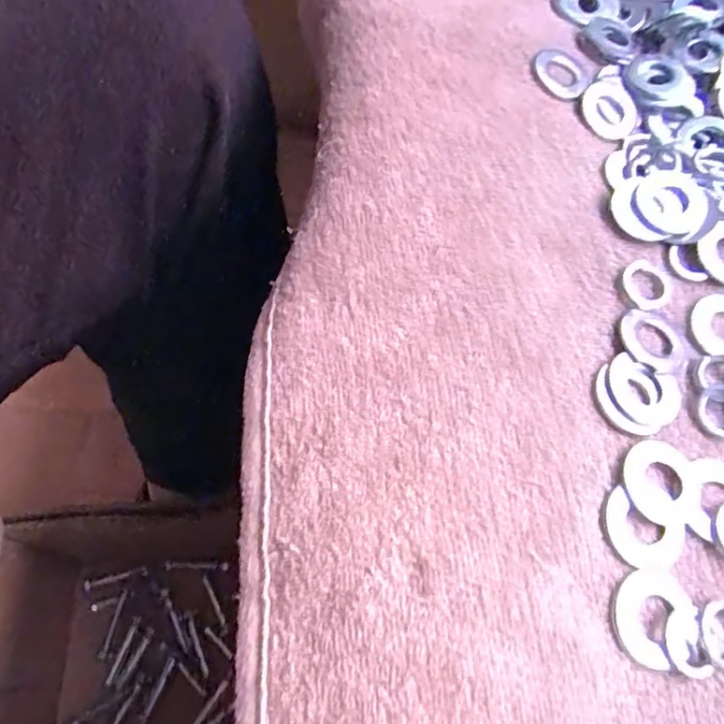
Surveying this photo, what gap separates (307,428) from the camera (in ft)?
0.413

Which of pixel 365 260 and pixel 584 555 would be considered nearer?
pixel 584 555

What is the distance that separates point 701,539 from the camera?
0.115 meters

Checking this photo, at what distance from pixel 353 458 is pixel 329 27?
128 mm

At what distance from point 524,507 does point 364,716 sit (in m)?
0.047

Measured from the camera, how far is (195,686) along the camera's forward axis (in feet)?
1.614

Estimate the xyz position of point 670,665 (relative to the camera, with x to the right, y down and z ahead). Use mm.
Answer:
(55, 54, 106)

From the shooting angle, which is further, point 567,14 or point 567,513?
point 567,14

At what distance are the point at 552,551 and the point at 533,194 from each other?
0.267 ft

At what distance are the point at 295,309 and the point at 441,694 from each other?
0.273 feet

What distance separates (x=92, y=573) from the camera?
0.514m

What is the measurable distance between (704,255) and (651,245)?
1.3 centimetres

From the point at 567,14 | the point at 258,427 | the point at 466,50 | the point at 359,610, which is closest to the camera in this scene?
the point at 359,610

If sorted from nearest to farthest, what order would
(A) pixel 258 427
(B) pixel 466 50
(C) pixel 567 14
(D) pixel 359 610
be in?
1. (D) pixel 359 610
2. (A) pixel 258 427
3. (B) pixel 466 50
4. (C) pixel 567 14

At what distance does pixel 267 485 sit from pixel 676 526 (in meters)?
0.082

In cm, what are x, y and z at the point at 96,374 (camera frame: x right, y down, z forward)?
(-27.0, 1.3, 60.0)

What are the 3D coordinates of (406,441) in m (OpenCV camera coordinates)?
(0.009, 0.016, 0.119)

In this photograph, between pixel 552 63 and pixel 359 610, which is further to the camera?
pixel 552 63

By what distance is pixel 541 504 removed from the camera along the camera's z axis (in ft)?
0.372

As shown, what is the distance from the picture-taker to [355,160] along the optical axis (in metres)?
0.145

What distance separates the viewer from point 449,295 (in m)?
0.130

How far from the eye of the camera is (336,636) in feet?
0.357

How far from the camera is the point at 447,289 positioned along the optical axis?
0.131 metres
